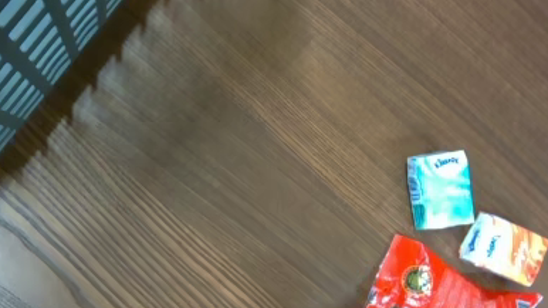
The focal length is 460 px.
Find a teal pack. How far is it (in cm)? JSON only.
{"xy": [439, 180], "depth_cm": 43.8}
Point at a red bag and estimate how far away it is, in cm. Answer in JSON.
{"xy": [423, 294], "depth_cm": 46.5}
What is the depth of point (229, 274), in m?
0.443
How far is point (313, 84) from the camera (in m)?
0.451
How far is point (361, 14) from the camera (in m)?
0.456
